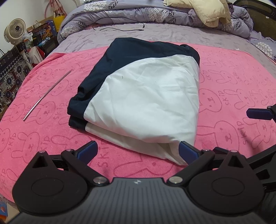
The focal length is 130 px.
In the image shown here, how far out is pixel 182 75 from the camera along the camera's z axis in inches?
9.69

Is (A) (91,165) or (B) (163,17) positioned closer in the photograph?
(A) (91,165)

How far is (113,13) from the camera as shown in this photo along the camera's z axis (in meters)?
0.748

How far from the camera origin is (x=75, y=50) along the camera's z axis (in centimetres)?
54.4

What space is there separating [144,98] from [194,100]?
0.310 feet

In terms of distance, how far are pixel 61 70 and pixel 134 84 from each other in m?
0.369

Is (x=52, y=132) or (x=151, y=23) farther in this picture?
(x=151, y=23)

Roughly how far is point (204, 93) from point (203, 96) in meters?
0.016

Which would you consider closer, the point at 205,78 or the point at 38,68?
the point at 205,78

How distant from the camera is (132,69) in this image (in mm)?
229

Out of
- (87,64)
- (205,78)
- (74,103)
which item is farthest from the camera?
(87,64)

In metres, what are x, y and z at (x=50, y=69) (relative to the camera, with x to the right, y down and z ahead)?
(-0.364, -0.173, 0.414)

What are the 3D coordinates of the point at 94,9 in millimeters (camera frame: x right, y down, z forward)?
(-343, -789, 714)

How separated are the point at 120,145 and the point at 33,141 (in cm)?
19.8

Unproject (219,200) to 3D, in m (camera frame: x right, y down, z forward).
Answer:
(0.035, 0.039, 0.039)

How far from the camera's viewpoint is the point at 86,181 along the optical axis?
6.0 cm

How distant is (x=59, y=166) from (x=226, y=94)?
35.9 centimetres

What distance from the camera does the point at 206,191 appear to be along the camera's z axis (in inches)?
1.83

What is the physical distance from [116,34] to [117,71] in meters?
0.574

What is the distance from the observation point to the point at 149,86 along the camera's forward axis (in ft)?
0.691

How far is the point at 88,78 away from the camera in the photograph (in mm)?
227

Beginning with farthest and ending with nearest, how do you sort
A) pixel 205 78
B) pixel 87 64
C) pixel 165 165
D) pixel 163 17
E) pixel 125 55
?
pixel 163 17 > pixel 87 64 > pixel 205 78 > pixel 125 55 > pixel 165 165

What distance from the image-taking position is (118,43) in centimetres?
28.0
